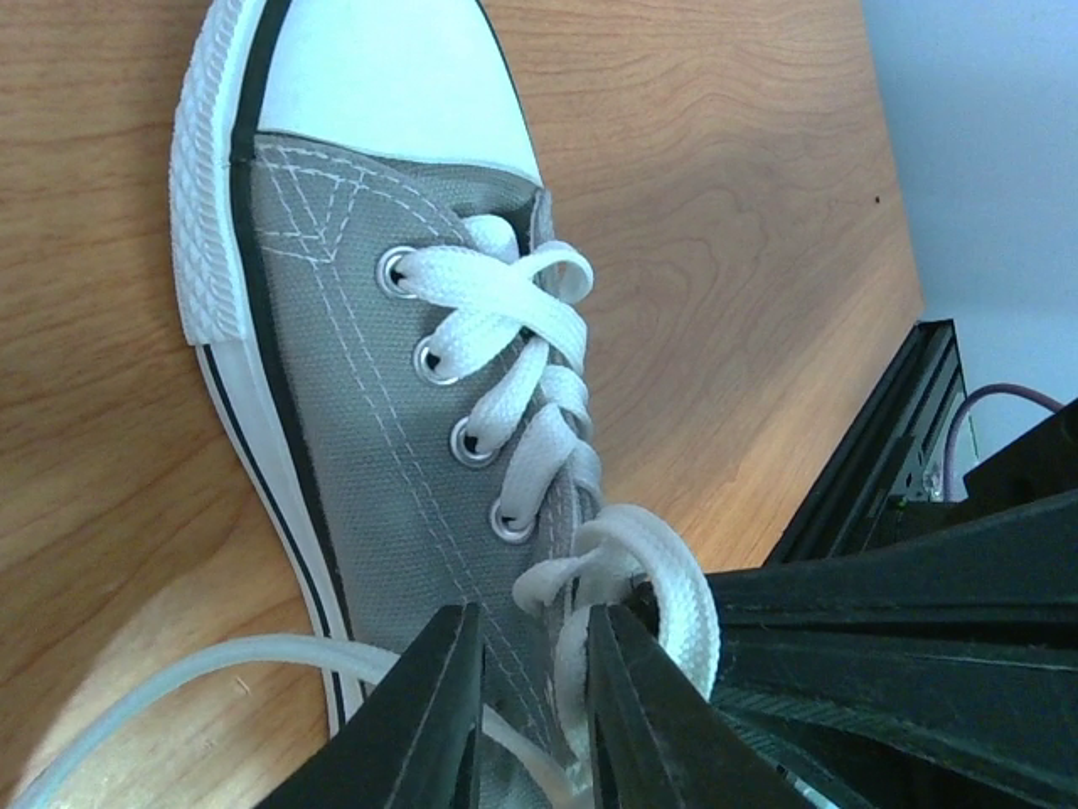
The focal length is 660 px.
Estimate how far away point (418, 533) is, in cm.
11.4
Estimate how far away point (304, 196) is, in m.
0.109
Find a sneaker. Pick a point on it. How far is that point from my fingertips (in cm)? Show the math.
Where the fingertips would meet: at (537, 645), depth ~ 9.5 cm
Sneaker: at (379, 287), depth ~ 11.2 cm
Ahead = object depth - fingertip depth = 11.2 - 9.5 = 1.7 cm
Right of the fingertips ~ -2.7 cm
Down from the fingertips ~ -5.5 cm
Distance = sqrt(ahead**2 + right**2 + down**2) = sqrt(1.7**2 + (-2.7)**2 + (-5.5)**2) = 6.4 cm
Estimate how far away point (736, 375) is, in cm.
29.9
